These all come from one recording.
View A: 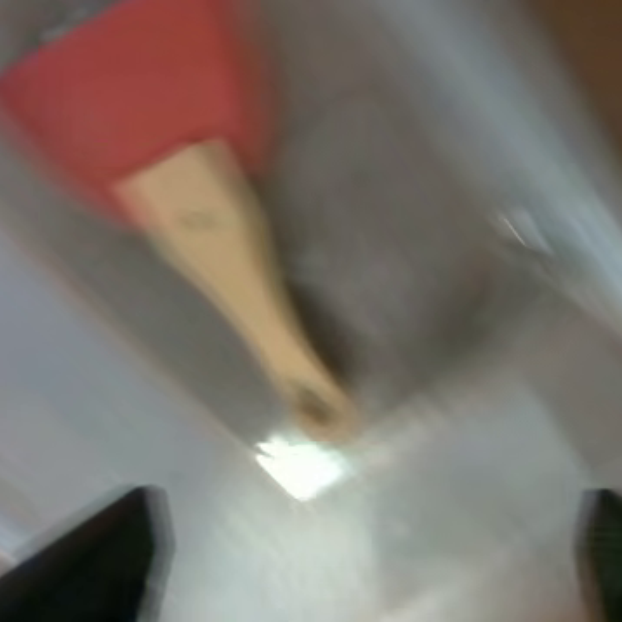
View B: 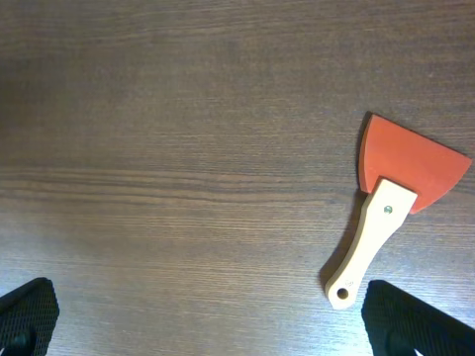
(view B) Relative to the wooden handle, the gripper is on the left.
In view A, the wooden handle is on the left.
